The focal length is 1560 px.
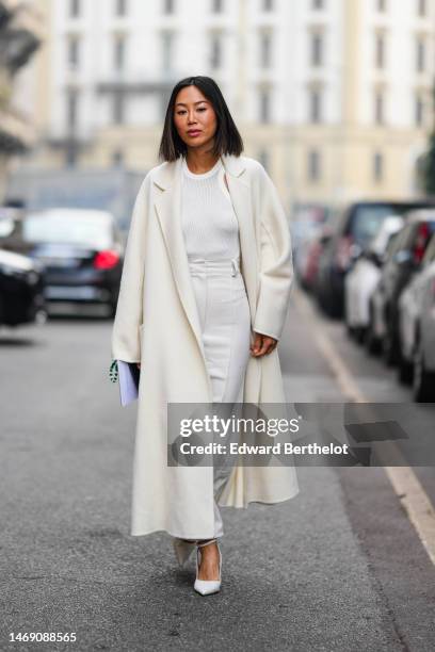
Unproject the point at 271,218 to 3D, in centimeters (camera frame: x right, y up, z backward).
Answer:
(18, 37, -532)

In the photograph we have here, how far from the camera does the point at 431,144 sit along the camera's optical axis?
3181 cm

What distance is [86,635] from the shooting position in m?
4.68

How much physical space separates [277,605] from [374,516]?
5.92 feet

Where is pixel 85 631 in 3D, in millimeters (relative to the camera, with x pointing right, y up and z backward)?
(-399, -926, -4727)

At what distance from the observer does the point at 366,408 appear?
10.8 metres

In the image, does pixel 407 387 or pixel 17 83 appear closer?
pixel 407 387

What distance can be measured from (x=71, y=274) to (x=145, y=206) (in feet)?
51.4

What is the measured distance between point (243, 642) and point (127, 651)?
0.36 m

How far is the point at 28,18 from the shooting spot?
54.0 metres

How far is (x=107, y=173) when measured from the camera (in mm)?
29094

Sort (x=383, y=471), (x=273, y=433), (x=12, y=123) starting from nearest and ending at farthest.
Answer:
(x=273, y=433) → (x=383, y=471) → (x=12, y=123)

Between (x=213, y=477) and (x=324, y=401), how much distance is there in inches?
252

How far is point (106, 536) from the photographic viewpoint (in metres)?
6.25

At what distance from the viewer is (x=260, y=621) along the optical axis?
16.1ft

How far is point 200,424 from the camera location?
517 cm

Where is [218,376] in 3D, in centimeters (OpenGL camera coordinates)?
(0, -17, -523)

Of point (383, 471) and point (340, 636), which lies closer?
point (340, 636)

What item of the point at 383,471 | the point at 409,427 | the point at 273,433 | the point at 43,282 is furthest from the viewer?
the point at 43,282

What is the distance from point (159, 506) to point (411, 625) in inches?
36.1

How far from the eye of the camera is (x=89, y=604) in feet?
16.6

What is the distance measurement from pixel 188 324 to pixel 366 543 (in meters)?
1.50

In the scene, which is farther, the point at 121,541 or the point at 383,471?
the point at 383,471
